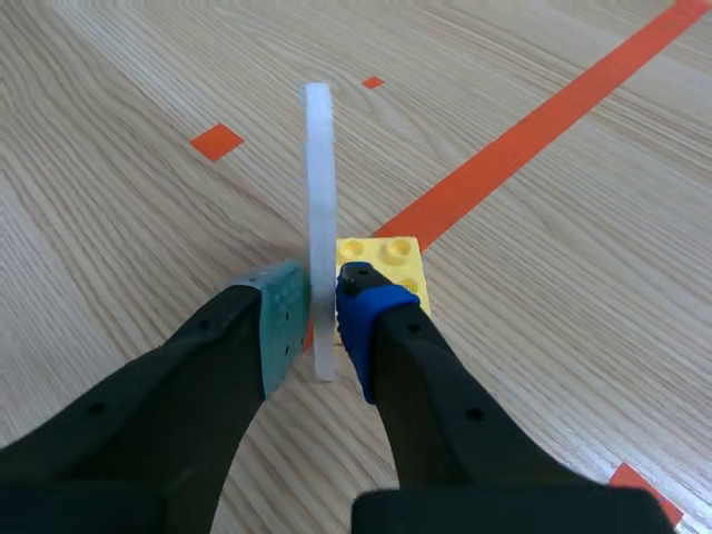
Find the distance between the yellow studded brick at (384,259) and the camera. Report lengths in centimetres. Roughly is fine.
Roughly 16 centimetres
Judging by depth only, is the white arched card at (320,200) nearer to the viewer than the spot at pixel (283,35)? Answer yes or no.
Yes
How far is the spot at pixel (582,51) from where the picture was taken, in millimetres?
Roughly 256 millimetres
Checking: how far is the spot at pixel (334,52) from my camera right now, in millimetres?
Roughly 250 millimetres
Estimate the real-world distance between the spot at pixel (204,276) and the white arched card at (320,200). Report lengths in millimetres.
Roughly 88 millimetres
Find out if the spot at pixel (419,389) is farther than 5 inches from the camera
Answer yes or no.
No
